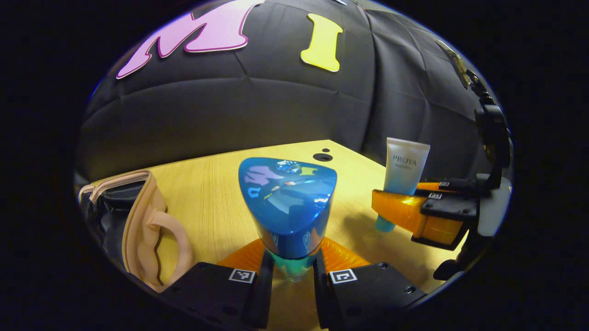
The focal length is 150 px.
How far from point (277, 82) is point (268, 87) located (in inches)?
1.13

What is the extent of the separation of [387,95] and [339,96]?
0.830 feet

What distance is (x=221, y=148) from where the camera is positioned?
345 millimetres

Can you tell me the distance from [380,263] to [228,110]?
1.277 ft

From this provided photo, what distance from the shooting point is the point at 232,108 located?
11.86 inches

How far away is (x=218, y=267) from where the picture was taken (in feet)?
0.202

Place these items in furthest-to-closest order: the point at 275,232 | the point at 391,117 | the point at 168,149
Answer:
the point at 391,117 → the point at 168,149 → the point at 275,232

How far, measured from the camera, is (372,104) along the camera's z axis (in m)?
0.541

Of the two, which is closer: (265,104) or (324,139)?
(265,104)

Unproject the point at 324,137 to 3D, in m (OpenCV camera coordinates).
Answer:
(0.110, -0.126, 0.513)

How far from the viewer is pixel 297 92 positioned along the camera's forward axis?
1.183ft

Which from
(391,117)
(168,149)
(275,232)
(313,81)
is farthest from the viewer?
(391,117)

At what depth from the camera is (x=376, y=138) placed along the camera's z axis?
1.910 ft

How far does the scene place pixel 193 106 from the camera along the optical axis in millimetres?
247

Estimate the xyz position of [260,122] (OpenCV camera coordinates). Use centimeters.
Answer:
(-8.8, -13.7, 36.4)

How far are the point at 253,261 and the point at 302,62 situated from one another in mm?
463

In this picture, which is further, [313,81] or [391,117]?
[391,117]

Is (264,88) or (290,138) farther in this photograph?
(290,138)

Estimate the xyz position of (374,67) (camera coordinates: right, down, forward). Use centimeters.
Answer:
(36.4, -51.8, 43.6)

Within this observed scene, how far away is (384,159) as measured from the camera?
579mm

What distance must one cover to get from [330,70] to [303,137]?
276 millimetres

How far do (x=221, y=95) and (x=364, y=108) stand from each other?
549 mm

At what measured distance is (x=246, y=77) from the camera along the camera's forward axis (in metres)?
0.271
